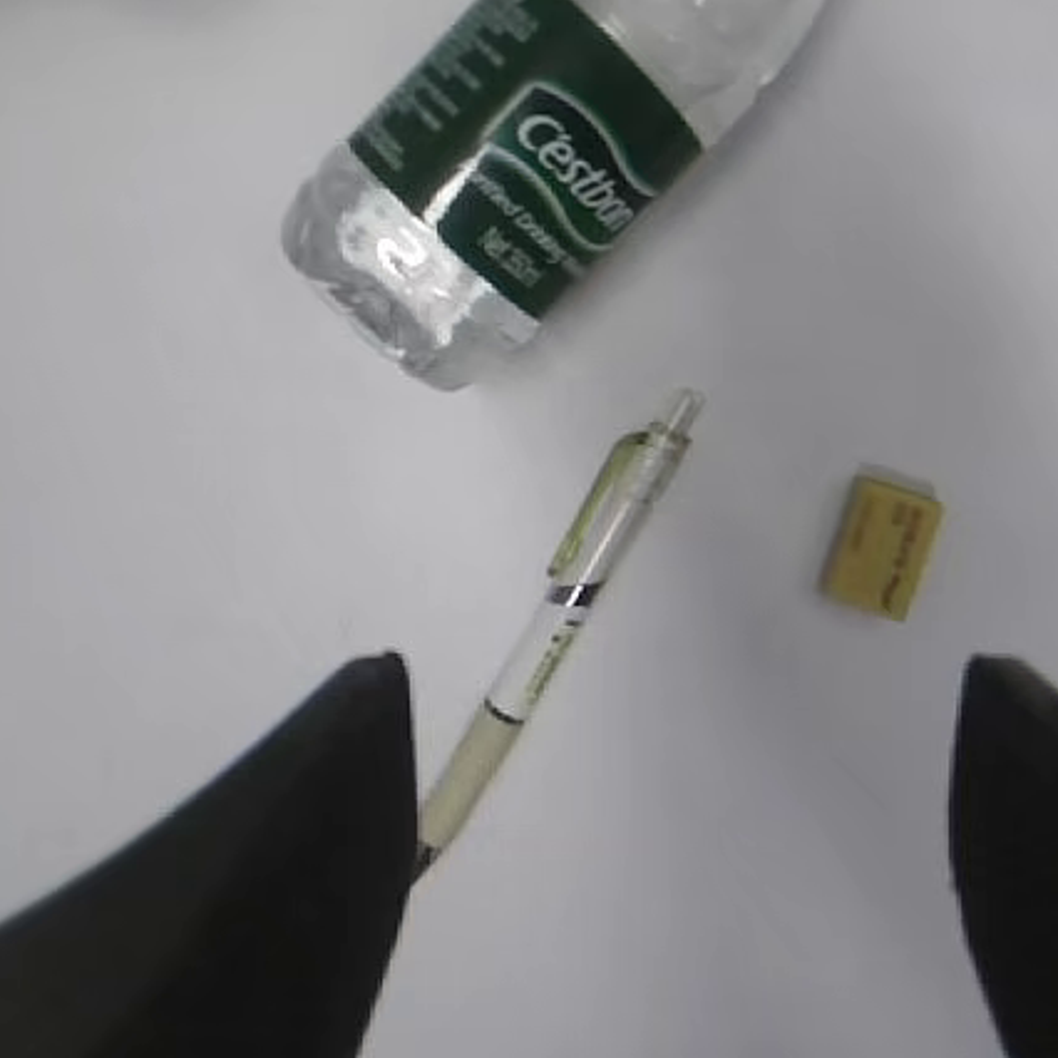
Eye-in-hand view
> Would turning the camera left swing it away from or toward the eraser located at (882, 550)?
away from
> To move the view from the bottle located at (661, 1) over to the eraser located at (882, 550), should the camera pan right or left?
right
